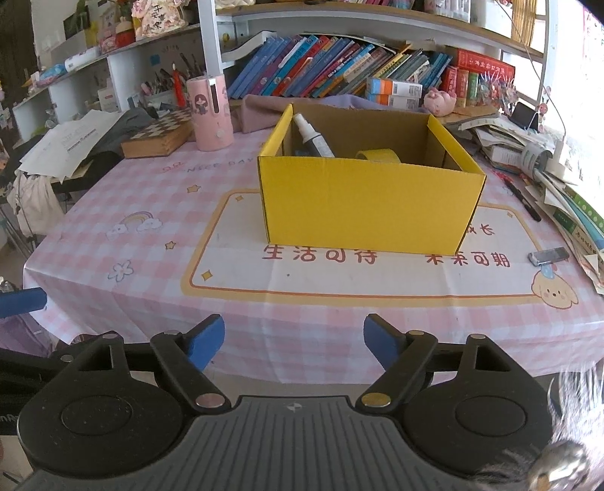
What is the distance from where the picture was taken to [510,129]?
0.453m

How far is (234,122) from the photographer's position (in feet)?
2.124

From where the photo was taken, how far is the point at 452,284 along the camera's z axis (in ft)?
0.948

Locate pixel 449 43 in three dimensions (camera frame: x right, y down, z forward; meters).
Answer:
(0.526, -0.699, 0.638)

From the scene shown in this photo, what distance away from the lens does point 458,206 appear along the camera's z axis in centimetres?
26.8

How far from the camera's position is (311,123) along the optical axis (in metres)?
0.431

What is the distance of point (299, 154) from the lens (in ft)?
1.543

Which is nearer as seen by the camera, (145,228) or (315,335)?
(315,335)

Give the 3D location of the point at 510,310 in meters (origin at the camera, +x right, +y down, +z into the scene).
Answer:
(0.257, 0.069, 0.254)

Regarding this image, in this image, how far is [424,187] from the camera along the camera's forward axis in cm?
26.0

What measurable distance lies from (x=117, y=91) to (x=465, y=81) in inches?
44.84

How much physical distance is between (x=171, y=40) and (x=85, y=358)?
1185 mm

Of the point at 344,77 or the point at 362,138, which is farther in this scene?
the point at 344,77

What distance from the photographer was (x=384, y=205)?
0.929ft

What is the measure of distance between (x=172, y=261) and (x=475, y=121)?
70.3 centimetres

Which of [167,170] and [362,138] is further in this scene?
[167,170]

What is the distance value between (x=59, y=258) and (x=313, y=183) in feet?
1.395

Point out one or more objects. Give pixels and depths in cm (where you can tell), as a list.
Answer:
- black pen [522,199]: 41.0 cm
- wooden chessboard box [157,138]: 55.0 cm
- pink bottle [208,113]: 51.1 cm
- yellow cardboard box [371,205]: 28.5 cm
- small grey USB stick [549,256]
- white nozzle [312,138]: 41.5 cm
